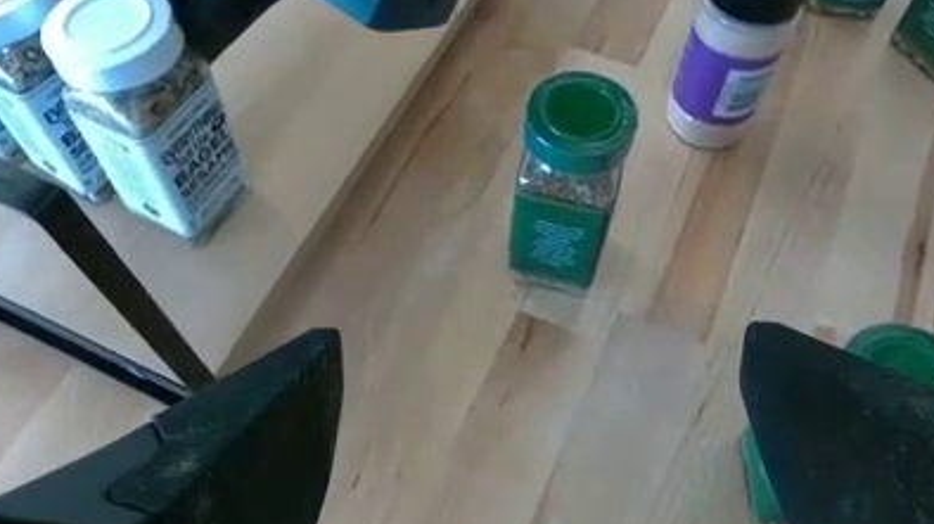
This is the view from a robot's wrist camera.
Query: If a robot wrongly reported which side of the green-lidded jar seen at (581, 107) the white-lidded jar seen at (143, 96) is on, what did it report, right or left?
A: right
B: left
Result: A
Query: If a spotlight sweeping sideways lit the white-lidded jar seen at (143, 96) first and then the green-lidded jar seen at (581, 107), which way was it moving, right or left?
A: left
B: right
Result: B
